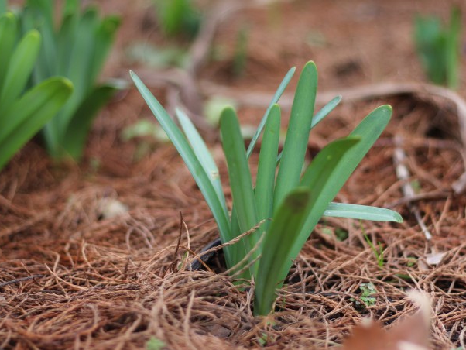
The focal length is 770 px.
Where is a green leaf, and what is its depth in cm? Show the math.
Position in the image: (190, 164)
Endpoints: (133, 73), (235, 257)
Size in pixels = √((235 - 133)² + (257 - 73)²) = 210 px
Real size ≈ 13.6 cm
Distance = focal length × real size / size in pixels = 770 × 13.6 / 210 = 49.9 cm
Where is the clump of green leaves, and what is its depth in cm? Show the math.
Position in the image: (275, 180)
Endpoints: (227, 264), (338, 97)
Size in pixels = √((338 - 227)² + (264 - 97)²) = 201 px
Real size ≈ 12.6 cm
Distance = focal length × real size / size in pixels = 770 × 12.6 / 201 = 48.3 cm
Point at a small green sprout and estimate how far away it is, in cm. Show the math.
Position in the image: (439, 47)
Endpoints: (435, 17), (444, 84)
Size in pixels = √((444 - 435)² + (84 - 17)²) = 68 px
Real size ≈ 7.2 cm
Distance = focal length × real size / size in pixels = 770 × 7.2 / 68 = 81.5 cm
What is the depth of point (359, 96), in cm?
80.5
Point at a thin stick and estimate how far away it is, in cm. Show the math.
Position in the image: (406, 184)
Endpoints: (395, 136), (426, 238)
Size in pixels = √((426 - 395)² + (238 - 136)²) = 107 px
Real size ≈ 9.3 cm
Distance = focal length × real size / size in pixels = 770 × 9.3 / 107 = 66.9 cm
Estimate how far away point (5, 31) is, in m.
0.60
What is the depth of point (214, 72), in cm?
98.2
